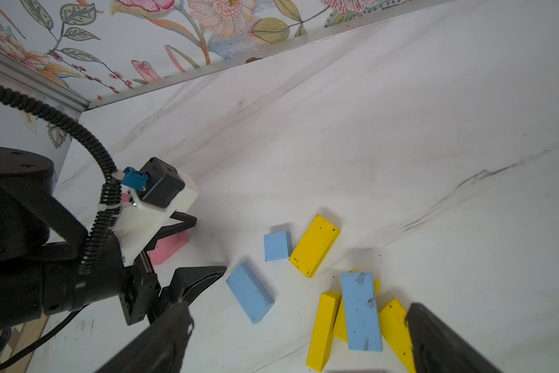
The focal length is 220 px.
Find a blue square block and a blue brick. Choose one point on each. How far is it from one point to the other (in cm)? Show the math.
Blue square block: pixel (278, 244), depth ~ 26.6 cm
Blue brick: pixel (253, 297), depth ~ 25.9 cm
Offset across the image ~ 6.2 cm
Depth offset = 26.6 - 25.9 = 0.7 cm
Distance = sqrt(offset across the image**2 + depth offset**2) = sqrt(6.2**2 + 0.7**2) = 6.2 cm
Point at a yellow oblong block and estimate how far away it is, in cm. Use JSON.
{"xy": [328, 302], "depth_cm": 21.4}
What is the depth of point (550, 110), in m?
0.216
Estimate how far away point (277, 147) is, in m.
0.322
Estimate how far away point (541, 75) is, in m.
0.226
